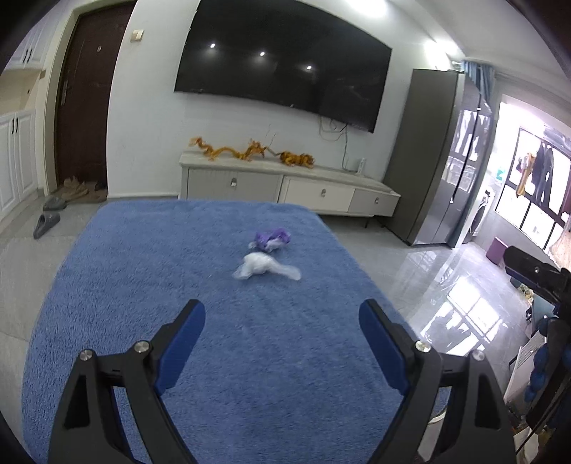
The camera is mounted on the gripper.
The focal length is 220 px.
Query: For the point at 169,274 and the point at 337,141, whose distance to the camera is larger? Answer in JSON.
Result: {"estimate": "point at 337,141"}
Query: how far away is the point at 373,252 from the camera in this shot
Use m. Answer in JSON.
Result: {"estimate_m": 1.54}
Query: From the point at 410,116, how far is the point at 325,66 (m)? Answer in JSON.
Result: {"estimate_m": 1.01}
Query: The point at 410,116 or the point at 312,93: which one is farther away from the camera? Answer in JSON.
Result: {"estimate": "point at 410,116"}
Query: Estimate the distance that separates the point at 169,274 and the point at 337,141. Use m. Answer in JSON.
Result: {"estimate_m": 1.71}
